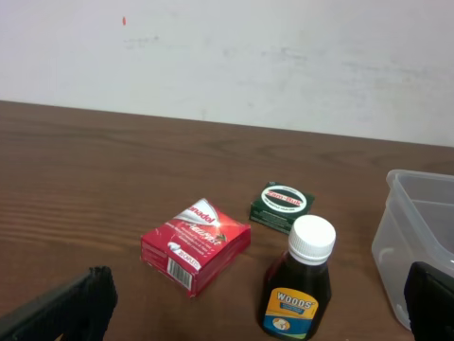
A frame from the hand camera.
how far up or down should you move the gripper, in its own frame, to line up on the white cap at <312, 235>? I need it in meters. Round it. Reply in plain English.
The up/down offset of the white cap at <312, 235> from the tool axis, in the end effector's frame, is 0.06 meters down.
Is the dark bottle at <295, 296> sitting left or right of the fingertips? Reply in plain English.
Relative to the gripper, the dark bottle at <295, 296> is on the right.
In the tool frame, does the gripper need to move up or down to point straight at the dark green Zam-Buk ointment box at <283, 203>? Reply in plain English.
In the tool frame, the vertical direction toward the dark green Zam-Buk ointment box at <283, 203> is down.
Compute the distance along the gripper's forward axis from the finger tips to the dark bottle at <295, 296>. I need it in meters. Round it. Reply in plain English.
The forward distance from the fingertips along the gripper's pointing direction to the dark bottle at <295, 296> is 0.09 meters.
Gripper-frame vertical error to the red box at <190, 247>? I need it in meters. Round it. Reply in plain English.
The up/down offset of the red box at <190, 247> from the tool axis, in the tool frame, is 0.11 meters down.
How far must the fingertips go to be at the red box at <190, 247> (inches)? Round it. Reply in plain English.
Measured from the fingertips, the red box at <190, 247> is 8 inches away.
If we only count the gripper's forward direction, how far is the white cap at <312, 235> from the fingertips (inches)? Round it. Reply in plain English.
Ignoring sideways offset, the white cap at <312, 235> is ahead of the fingertips along the tool axis by 4 inches.
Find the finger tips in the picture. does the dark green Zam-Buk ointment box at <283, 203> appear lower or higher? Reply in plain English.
In the picture, the dark green Zam-Buk ointment box at <283, 203> appears higher than the finger tips.
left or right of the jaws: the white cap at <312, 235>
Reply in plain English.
Measured against the claw, the white cap at <312, 235> lies right.
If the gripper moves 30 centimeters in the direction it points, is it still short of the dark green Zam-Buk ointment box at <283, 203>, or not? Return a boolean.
false
